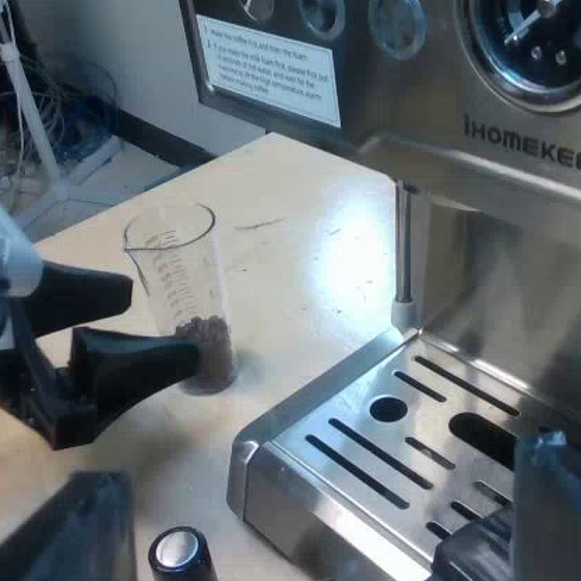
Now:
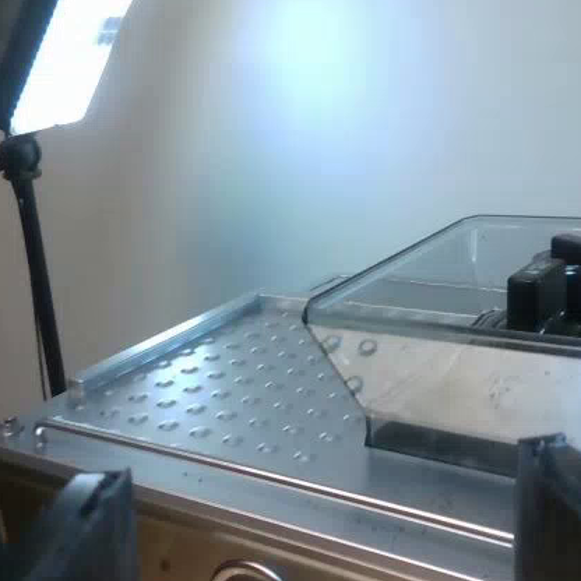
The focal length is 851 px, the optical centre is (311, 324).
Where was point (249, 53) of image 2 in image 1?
out of view
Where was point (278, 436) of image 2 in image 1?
out of view
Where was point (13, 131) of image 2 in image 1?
out of view
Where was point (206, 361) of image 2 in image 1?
out of view
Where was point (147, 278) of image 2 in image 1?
out of view
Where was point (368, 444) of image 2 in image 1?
out of view
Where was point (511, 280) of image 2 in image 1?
out of view
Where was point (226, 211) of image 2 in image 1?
out of view
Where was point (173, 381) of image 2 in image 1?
out of view
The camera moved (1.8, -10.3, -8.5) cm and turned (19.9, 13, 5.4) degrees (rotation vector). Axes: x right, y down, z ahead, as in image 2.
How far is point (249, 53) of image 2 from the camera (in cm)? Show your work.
Same point in image 1: out of view, so can't triangulate
Estimated depth ≈ 129.5 cm
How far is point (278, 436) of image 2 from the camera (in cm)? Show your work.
Same point in image 1: out of view, so can't triangulate
Estimated depth ≈ 34.7 cm
